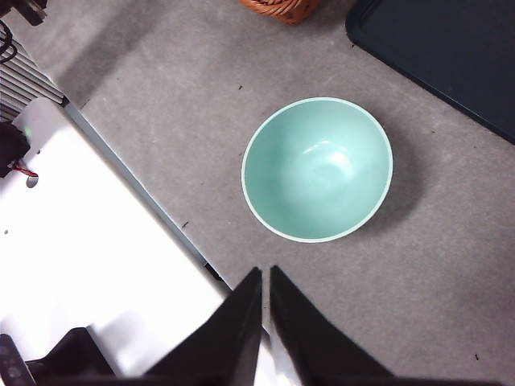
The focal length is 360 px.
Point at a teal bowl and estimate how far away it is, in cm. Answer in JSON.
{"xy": [318, 170], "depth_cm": 34.0}
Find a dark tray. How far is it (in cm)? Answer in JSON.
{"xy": [451, 57], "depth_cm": 32.4}
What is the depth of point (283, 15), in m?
0.365
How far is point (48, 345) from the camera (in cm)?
38.7
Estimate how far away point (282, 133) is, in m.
0.327
